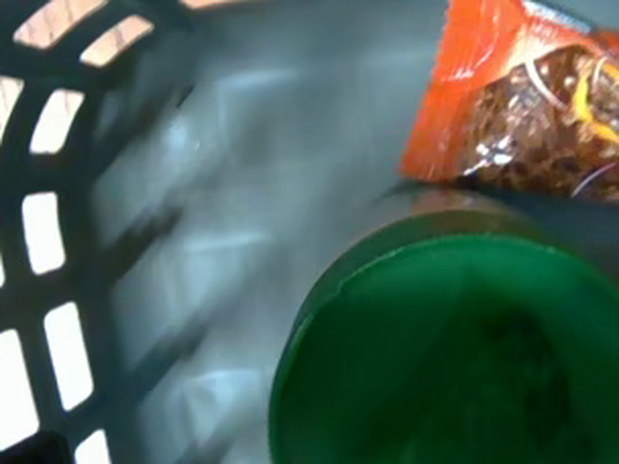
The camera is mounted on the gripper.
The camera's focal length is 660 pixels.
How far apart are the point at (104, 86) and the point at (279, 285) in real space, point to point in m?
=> It's about 0.070 meters.
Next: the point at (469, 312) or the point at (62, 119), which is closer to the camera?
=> The nearer one is the point at (469, 312).
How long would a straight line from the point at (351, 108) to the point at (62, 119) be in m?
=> Looks like 0.072 meters.
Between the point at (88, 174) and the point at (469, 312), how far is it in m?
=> Close to 0.121 meters.
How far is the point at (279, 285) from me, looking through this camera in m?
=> 0.190 meters or so.
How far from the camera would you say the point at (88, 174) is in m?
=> Roughly 0.183 meters.
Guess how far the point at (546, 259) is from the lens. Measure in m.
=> Approximately 0.095 meters.
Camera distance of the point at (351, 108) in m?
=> The point at (351, 108) sits about 0.179 meters away.
